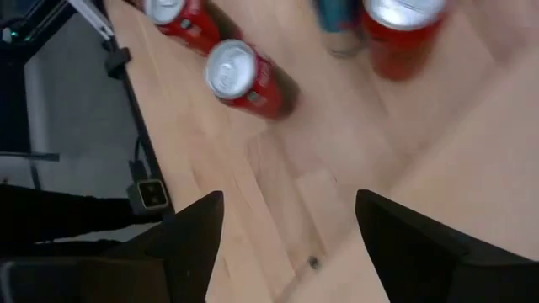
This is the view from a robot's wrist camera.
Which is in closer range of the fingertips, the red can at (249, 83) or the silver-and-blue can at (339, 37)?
red can

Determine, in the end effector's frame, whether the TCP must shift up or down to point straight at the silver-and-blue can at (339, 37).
up

